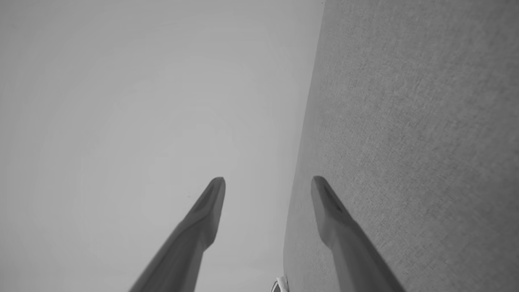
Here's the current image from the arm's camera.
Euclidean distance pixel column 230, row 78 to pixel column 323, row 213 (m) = 0.500
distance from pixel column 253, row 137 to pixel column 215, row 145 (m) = 0.105
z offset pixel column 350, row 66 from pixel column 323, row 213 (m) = 0.135
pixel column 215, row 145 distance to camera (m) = 0.586
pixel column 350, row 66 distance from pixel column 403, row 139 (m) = 0.106
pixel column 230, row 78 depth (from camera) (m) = 0.536
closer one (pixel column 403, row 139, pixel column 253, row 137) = pixel column 403, row 139
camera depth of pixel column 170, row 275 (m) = 0.063
